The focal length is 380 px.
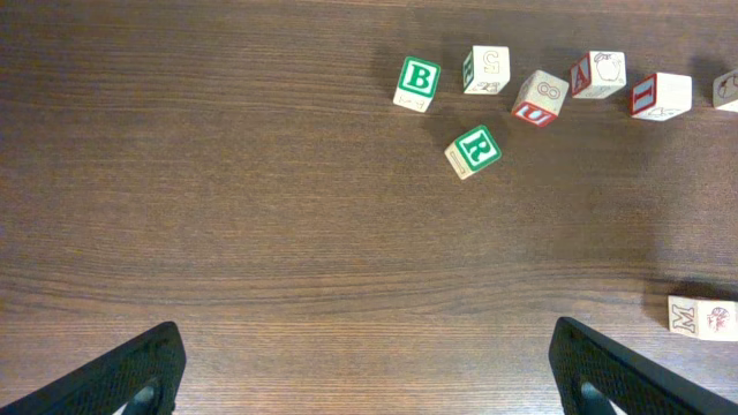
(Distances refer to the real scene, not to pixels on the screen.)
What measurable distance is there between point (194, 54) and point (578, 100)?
348mm

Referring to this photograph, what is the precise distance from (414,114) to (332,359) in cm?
21.8

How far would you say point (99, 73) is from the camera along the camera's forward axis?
0.321 metres

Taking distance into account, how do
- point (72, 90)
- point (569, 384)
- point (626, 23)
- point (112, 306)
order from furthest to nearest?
1. point (626, 23)
2. point (72, 90)
3. point (112, 306)
4. point (569, 384)

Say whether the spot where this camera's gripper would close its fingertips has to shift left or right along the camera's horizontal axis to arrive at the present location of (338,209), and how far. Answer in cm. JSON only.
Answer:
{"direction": "left", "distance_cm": 2.6}

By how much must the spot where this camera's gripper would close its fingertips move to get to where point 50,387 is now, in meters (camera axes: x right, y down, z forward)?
(-0.053, -0.004, -0.033)

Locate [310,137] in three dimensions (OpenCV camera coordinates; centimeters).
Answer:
(-5.2, -6.1, 32.3)

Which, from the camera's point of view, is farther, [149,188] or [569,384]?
[149,188]

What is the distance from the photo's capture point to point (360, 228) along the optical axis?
31.6cm

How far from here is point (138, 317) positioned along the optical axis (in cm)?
29.8

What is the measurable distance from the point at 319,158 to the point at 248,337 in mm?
158

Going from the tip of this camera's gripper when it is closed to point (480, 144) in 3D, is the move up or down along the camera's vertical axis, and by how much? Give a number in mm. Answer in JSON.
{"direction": "up", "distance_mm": 84}

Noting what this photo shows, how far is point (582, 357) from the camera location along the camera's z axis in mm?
81

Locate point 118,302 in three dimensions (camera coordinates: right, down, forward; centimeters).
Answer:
(-20.3, 7.6, 29.8)

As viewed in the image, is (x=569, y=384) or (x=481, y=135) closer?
(x=569, y=384)

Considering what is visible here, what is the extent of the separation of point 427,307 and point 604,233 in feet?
0.559

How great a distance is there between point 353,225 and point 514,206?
5.55 inches

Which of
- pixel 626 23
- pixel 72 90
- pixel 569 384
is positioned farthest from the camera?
pixel 626 23

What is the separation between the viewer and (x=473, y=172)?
0.299 m

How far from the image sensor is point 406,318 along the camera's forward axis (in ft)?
1.012

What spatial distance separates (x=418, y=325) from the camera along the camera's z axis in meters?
0.308

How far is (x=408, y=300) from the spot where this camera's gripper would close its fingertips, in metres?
0.222

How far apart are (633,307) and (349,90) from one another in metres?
0.310

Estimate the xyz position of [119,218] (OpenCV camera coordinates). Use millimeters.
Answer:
(-207, 8, 307)

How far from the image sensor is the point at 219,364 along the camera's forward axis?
296mm

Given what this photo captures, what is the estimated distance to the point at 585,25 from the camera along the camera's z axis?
0.351m
